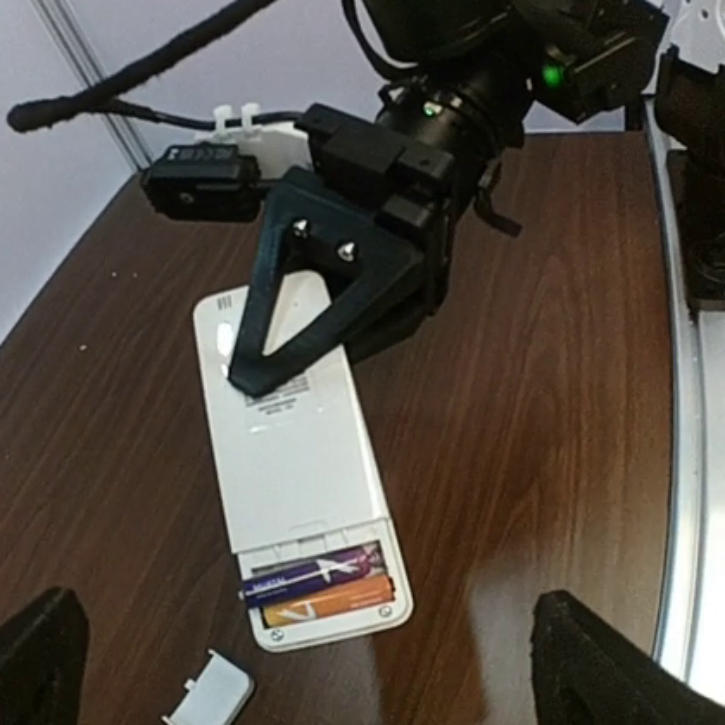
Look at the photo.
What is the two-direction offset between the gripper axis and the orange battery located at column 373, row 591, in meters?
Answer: Right: 0.021 m / down: 0.061 m.
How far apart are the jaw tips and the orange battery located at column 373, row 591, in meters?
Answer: Roughly 0.088 m.
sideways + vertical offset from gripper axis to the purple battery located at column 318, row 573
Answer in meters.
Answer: Right: 0.004 m / down: 0.059 m.
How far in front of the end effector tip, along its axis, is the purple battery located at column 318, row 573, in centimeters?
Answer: Roughly 6.6 cm.
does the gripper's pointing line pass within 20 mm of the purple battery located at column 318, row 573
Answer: No.
